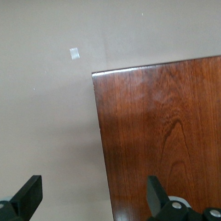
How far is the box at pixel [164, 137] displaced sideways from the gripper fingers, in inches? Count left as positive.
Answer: -5.1
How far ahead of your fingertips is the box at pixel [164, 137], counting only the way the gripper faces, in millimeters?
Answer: 196
